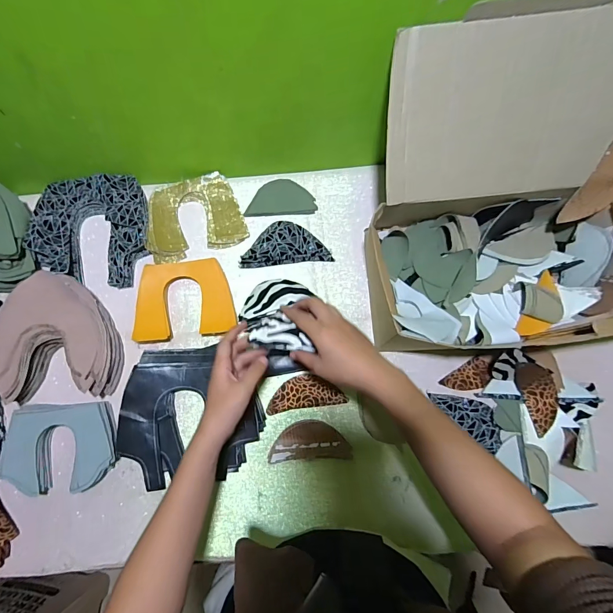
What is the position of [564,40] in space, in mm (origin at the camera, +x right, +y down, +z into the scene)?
(283, -297, 472)

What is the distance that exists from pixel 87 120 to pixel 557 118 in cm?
61.4

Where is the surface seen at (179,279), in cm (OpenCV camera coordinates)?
(-21.3, -4.2, 57.5)

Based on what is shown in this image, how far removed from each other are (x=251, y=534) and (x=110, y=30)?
0.64 metres

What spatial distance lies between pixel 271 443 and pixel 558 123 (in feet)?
1.84

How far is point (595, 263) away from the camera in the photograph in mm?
573

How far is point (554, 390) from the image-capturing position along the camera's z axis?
0.55 metres

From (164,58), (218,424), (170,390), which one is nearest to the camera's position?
(218,424)

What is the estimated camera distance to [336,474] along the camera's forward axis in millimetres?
509

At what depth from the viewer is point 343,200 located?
642 millimetres

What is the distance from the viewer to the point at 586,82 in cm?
49.3

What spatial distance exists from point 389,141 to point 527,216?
28.1cm

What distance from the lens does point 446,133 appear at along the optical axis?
506 millimetres

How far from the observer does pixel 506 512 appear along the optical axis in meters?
0.34

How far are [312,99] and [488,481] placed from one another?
51.3cm

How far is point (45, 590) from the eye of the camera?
2.814ft

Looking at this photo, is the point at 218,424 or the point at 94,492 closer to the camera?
the point at 218,424

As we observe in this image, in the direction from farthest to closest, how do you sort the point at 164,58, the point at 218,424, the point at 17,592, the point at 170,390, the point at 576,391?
the point at 17,592 → the point at 576,391 → the point at 170,390 → the point at 164,58 → the point at 218,424

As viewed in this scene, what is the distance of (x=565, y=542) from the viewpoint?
0.31m

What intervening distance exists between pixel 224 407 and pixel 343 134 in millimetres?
447

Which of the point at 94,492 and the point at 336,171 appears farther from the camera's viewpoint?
the point at 336,171

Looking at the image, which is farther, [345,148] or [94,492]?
[345,148]

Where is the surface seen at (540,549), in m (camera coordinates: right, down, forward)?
(0.180, 0.193, 0.300)
